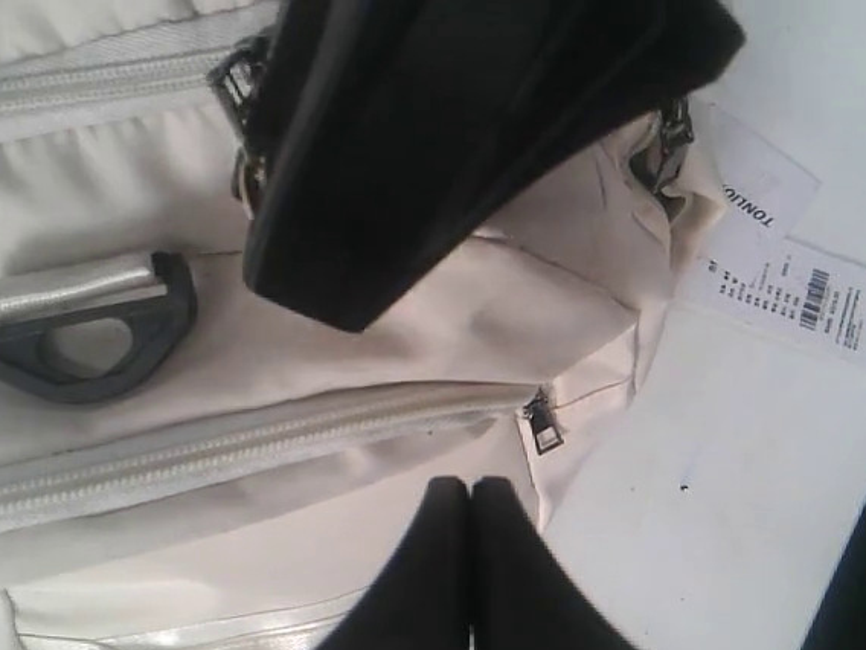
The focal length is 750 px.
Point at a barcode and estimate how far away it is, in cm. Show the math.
Position in the image: (819, 278)
Edges: (807, 328), (822, 271)
Size in the image = sqrt((822 - 807)^2 + (328 - 271)^2) = 59 px
Actual size: about 3.0 cm
Depth = focal length * actual size / size in the image = 750 * 3.0 / 59 = 38.1 cm
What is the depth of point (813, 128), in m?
0.380
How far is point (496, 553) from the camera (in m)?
0.091
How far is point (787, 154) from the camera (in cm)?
37.7
